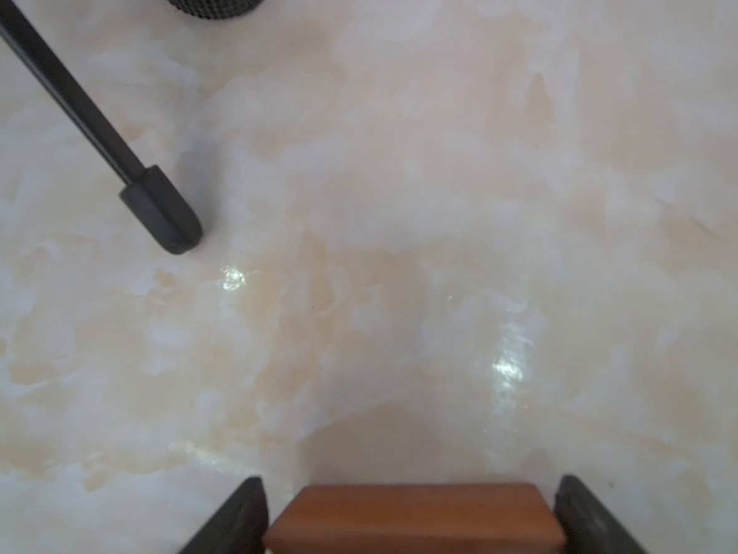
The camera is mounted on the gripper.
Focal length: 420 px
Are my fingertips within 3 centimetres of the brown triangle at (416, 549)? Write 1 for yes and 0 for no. 1
